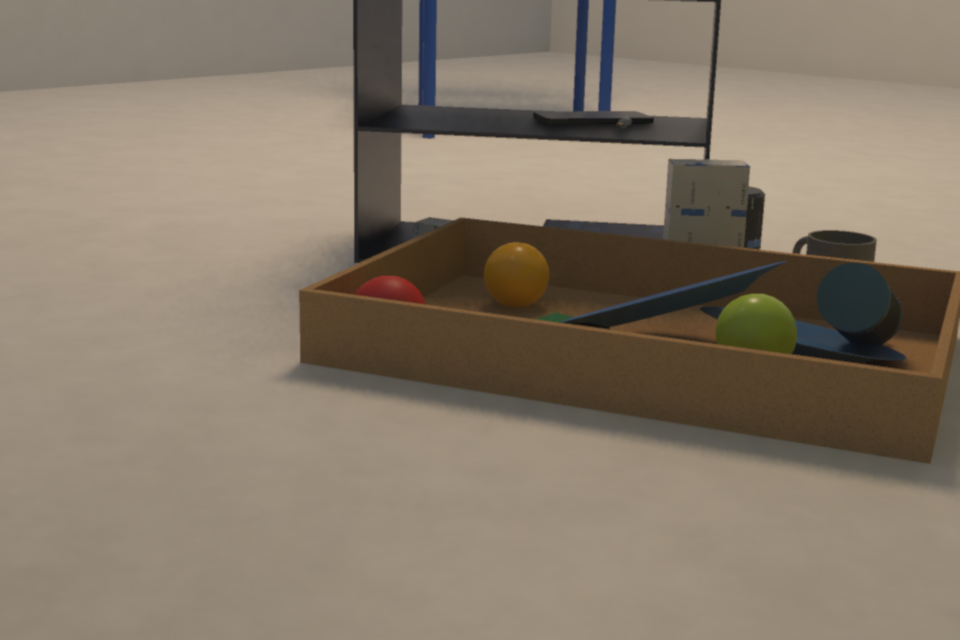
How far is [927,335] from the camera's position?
142.3 centimetres

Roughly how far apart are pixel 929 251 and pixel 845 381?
0.840 metres

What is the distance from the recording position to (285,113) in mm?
3122

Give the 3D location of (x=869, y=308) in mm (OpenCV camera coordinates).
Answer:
(375, -11, 1242)

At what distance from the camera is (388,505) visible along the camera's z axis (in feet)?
3.178

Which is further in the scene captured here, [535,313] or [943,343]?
[535,313]

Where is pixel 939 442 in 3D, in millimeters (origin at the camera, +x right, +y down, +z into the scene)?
(399, 106, 1120)

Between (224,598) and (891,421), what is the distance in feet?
1.878

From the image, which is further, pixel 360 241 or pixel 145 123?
pixel 145 123

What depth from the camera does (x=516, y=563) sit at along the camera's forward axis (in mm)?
883

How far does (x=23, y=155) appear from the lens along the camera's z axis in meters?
2.447

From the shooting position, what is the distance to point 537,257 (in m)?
1.465

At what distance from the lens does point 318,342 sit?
4.184ft

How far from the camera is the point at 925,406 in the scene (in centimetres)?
106.2

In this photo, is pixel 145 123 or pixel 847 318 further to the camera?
pixel 145 123

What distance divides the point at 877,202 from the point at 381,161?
90.8cm

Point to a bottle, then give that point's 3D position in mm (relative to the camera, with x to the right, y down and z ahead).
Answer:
[859,304], at (366, -15, 1247)

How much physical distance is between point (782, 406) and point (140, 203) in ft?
4.094
